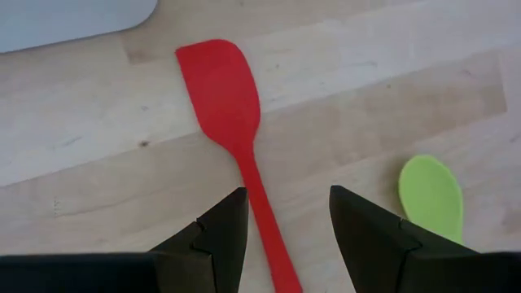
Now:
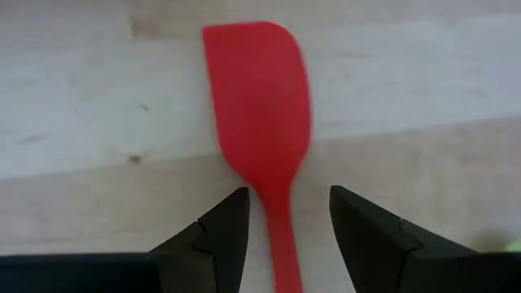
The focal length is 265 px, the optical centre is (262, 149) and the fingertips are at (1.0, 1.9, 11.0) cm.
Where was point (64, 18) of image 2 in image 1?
[81, 56]
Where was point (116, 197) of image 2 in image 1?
[136, 172]
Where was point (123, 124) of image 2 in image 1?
[132, 121]
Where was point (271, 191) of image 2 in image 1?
[239, 151]
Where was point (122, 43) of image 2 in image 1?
[123, 68]
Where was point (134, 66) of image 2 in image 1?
[134, 82]
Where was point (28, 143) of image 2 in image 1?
[72, 142]
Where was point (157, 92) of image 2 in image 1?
[152, 97]
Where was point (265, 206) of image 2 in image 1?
[237, 161]
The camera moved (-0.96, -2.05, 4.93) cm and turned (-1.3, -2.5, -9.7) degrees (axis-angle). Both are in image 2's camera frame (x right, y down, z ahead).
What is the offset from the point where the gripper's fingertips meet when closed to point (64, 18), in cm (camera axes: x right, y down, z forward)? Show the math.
Match in image 1: (81, 56)
Lens distortion: small
Corrected for the turn = (81, 56) rotated by (1.3, 2.5, 9.7) degrees = (114, 24)
Parallax in x = 114 - 64 = 50 px
Pixels from centre = 114 - 262 = -148 px
Depth = (focal length * move right - pixels from centre * move ahead) / parallax = (265 * (-0.96) - (-148) * 4.93) / 50 = (-254.4 - (-729.64)) / 50 = 475.24 / 50 = 9.5 cm
Right of the camera = (x - centre x) * depth / focal length = (64 - 262) * 9.5 / 265 = -7.1 cm
Down from the camera = (y - centre y) * depth / focal length = (18 - 149) * 9.5 / 265 = -4.7 cm
From the fingertips = (right, down, depth) - fingertips = (-7.1, -4.7, 9.5) - (1.0, 1.9, 11.0) = (-8.1, -6.6, -1.5) cm
Between the fingers? no
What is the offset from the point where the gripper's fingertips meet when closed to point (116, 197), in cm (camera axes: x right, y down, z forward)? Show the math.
Match in image 1: (136, 172)
Lens distortion: small
Corrected for the turn = (136, 172) rotated by (1.3, 2.5, 9.7) degrees = (148, 145)
Parallax in y = 145 - 197 = -52 px
Pixels from centre = 145 - 149 = -4 px
Depth = (focal length * move down - pixels from centre * move ahead) / parallax = (265 * (-2.05) - (-4) * 4.93) / (-52) = (-543.25 - (-19.72)) / (-52) = -523.53 / (-52) = 10.1 cm
Right of the camera = (x - centre x) * depth / focal length = (116 - 262) * 10.1 / 265 = -5.6 cm
Down from the camera = (y - centre y) * depth / focal length = (197 - 149) * 10.1 / 265 = 1.8 cm
From the fingertips = (right, down, depth) - fingertips = (-5.6, 1.8, 10.1) - (1.0, 1.9, 11.0) = (-6.6, -0.1, -0.9) cm
Between the fingers? no
